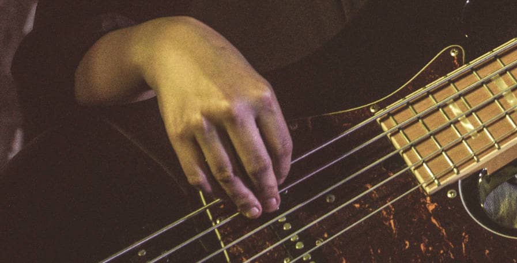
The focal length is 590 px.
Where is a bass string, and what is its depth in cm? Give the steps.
Pixel: (419, 94)
Edges: (291, 162), (516, 42)
Apparent span = sqrt((516 - 291)**2 + (162 - 42)**2) = 255 px
Actual span ~ 20.2 cm
Depth = focal length * actual span / apparent span = 590 * 20.2 / 255 = 46.7 cm
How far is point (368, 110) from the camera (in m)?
0.461
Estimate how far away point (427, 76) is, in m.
0.474
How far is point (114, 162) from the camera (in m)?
0.423
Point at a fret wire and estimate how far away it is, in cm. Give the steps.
Pixel: (435, 141)
Edges: (408, 104), (458, 173)
Apparent span = sqrt((458 - 408)**2 + (173 - 104)**2) = 85 px
Actual span ~ 6.5 cm
Depth = focal length * actual span / apparent span = 590 * 6.5 / 85 = 45.1 cm
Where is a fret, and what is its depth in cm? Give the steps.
Pixel: (415, 152)
Edges: (389, 113), (438, 185)
Apparent span = sqrt((438 - 389)**2 + (185 - 113)**2) = 87 px
Actual span ~ 6.7 cm
Depth = focal length * actual span / apparent span = 590 * 6.7 / 87 = 45.4 cm
